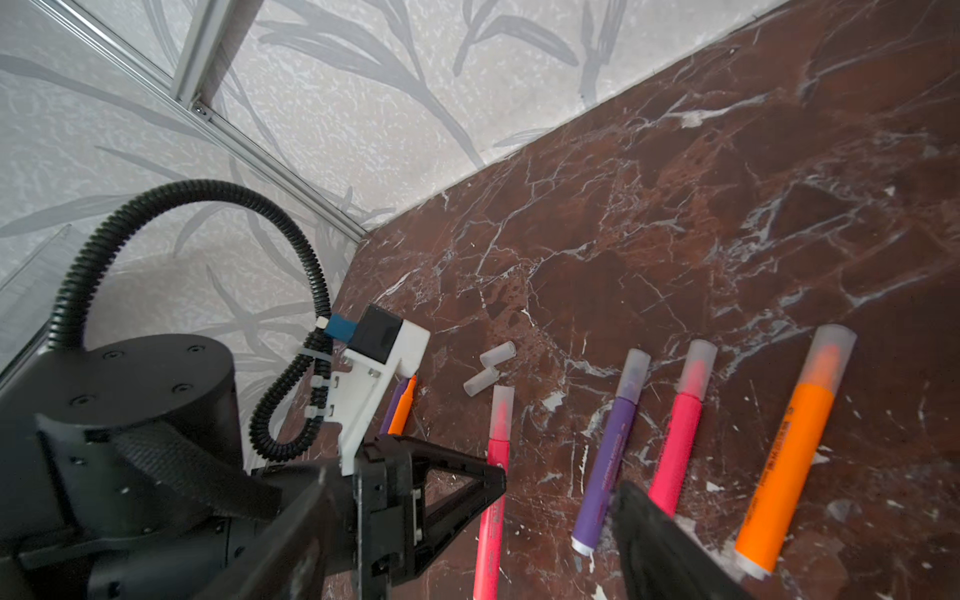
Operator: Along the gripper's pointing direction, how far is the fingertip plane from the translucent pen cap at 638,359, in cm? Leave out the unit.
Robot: 14.5
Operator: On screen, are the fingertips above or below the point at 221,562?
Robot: above
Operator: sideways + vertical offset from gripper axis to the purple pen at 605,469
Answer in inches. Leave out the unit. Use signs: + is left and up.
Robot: [-3.8, -4.4]
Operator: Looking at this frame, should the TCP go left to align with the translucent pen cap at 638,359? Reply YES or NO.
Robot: NO
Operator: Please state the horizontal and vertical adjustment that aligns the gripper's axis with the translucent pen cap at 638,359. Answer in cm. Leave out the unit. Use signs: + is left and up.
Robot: [-13.0, -6.2]
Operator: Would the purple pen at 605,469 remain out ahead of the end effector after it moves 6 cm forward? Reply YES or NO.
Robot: YES
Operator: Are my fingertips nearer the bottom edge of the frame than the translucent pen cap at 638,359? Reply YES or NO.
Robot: YES
